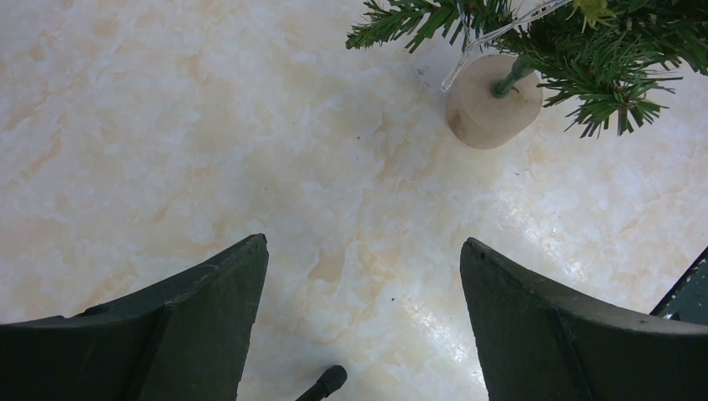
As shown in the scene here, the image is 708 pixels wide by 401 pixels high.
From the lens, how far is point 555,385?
2.94 inches

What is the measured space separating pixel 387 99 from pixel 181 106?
20.9 centimetres

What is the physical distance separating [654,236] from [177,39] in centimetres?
51.8

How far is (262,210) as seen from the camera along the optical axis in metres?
0.35

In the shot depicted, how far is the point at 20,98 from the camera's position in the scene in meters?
0.36

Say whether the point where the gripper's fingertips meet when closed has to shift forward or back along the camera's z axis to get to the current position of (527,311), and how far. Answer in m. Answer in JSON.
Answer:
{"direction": "back", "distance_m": 0.062}

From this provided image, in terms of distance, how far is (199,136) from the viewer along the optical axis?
358 mm

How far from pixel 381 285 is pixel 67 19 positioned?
0.43 meters

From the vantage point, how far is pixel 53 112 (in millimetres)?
361

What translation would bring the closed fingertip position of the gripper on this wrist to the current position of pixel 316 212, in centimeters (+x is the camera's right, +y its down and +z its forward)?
(-4.2, -0.8, 19.8)

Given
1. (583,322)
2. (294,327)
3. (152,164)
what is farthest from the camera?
(152,164)

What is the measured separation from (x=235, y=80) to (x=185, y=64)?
0.06 m

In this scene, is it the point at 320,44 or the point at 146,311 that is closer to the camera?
the point at 146,311

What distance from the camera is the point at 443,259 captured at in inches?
13.44

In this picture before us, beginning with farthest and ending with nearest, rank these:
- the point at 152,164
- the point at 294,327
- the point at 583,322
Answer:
the point at 152,164 → the point at 294,327 → the point at 583,322

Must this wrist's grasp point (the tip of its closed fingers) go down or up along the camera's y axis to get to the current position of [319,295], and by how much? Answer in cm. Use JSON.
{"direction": "down", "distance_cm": 6.9}

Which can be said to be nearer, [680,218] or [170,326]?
[170,326]

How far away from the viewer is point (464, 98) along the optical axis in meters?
0.32

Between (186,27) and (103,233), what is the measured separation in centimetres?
22.5

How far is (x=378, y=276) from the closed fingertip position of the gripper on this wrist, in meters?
0.20

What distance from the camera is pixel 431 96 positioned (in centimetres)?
36.6

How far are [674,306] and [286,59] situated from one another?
444 mm

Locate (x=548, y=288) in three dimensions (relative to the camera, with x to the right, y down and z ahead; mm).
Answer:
(48, 22, 91)

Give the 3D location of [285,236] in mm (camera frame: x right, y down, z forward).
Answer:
(-70, 34, 344)

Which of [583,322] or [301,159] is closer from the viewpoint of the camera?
[583,322]

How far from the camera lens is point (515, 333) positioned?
0.09 meters

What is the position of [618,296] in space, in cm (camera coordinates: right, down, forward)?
(24.4, 9.1, 33.6)
